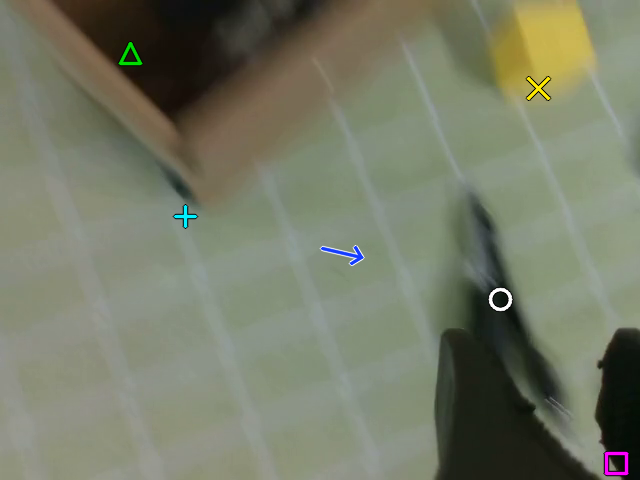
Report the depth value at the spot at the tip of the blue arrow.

313 millimeters

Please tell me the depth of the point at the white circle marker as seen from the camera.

317 millimeters

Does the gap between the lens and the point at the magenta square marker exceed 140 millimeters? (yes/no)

no

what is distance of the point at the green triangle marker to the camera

301 millimeters

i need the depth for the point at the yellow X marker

320 millimeters

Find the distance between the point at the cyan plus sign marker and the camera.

308 millimeters

